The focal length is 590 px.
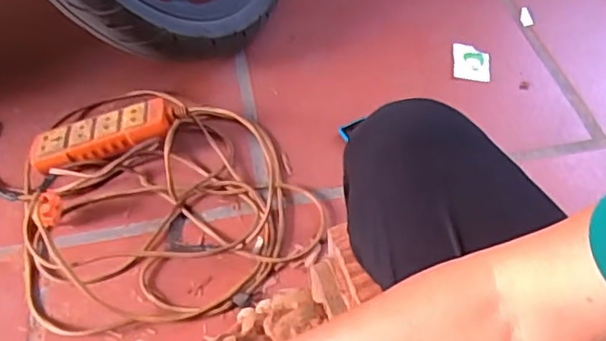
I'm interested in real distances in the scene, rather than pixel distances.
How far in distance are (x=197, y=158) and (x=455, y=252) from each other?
0.53m

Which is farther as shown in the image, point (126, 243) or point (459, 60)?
point (459, 60)

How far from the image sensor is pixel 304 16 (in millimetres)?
1076

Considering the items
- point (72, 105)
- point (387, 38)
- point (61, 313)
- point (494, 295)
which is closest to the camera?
point (494, 295)

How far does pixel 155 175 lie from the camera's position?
0.87 meters

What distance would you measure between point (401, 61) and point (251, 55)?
0.26m

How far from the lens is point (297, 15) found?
3.522ft

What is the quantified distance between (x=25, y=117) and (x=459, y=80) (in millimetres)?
683

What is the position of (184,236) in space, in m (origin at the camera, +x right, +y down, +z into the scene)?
(-0.152, 0.085, 0.793)

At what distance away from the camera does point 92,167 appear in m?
0.83

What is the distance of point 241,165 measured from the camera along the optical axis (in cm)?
87.1

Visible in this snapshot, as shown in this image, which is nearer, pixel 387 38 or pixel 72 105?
pixel 72 105

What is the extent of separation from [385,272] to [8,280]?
1.776 feet

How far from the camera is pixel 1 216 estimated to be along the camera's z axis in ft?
2.70

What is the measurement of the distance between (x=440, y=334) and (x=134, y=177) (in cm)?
58.7

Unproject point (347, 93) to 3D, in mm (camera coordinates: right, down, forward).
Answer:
(75, -129, 967)

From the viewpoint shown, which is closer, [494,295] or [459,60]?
[494,295]

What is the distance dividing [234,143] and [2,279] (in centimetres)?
34.1

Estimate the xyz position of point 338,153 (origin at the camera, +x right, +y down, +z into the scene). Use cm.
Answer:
(5.5, -2.7, 88.7)

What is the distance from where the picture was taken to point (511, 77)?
3.131 feet

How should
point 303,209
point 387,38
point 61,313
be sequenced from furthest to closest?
point 387,38 → point 303,209 → point 61,313

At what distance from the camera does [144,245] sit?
0.79 metres

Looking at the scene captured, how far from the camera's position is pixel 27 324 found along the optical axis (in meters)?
0.73
